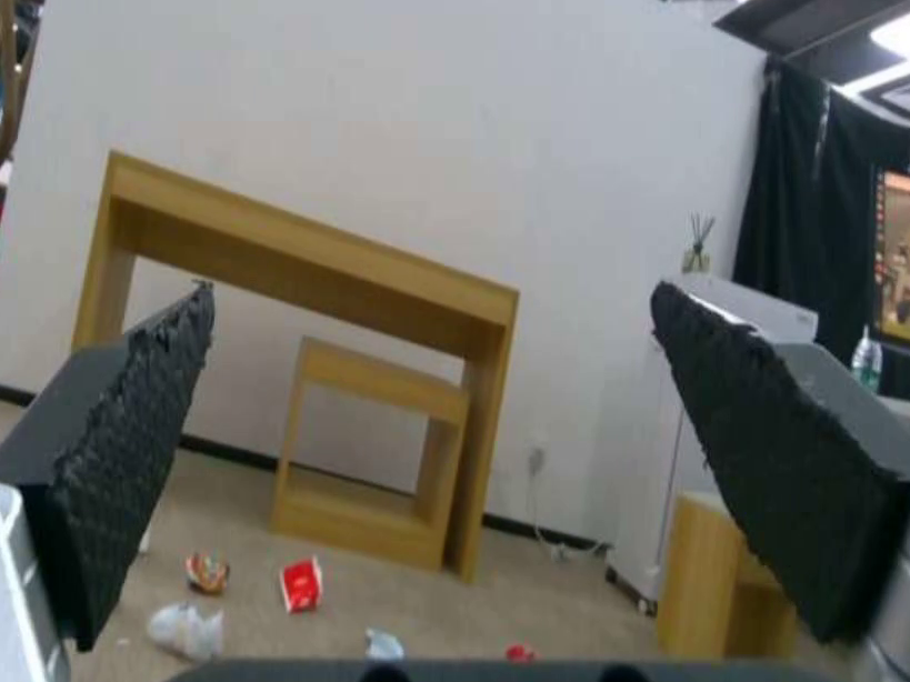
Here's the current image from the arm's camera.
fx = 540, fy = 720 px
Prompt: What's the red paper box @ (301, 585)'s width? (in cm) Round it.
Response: It measures about 10 cm.

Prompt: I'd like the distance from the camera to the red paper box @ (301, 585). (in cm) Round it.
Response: Roughly 129 cm from the viewpoint.

